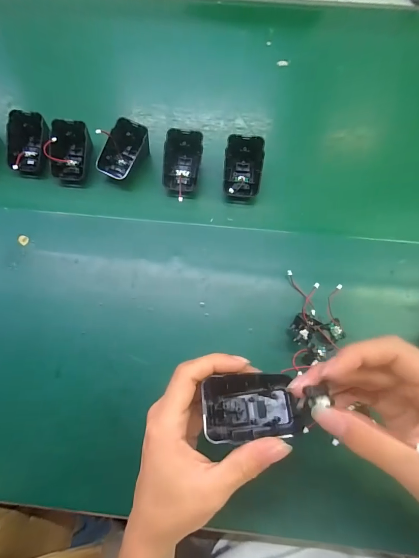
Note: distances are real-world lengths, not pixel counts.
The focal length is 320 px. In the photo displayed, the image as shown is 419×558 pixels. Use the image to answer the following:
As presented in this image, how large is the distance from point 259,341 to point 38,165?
1.127 ft

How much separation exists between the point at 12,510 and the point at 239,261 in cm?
35.8

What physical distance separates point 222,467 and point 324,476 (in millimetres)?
127

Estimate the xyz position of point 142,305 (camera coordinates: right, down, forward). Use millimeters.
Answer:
(-73, 28, 341)

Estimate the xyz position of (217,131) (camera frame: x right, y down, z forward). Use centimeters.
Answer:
(1.1, -19.5, 42.0)

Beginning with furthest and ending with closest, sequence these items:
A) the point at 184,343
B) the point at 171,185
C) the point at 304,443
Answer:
1. the point at 171,185
2. the point at 184,343
3. the point at 304,443

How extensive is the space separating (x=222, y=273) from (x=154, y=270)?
7.6cm

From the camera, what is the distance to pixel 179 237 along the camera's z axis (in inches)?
13.96

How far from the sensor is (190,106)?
43.8 centimetres

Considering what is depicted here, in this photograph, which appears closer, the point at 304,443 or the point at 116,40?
the point at 304,443

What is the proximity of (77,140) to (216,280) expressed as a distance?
0.248 meters

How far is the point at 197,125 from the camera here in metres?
0.424

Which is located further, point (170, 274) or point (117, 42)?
point (117, 42)

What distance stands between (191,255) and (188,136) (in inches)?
5.54

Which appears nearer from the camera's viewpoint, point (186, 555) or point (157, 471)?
point (157, 471)

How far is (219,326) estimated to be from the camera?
33.8cm

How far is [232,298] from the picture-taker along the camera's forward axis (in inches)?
13.50

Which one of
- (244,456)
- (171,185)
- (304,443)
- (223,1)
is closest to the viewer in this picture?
(244,456)

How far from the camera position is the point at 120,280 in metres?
0.352

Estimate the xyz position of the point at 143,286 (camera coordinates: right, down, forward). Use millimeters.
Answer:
(-73, 8, 348)

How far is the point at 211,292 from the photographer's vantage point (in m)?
0.345

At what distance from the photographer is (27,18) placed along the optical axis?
21.02 inches

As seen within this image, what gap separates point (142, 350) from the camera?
0.333 metres
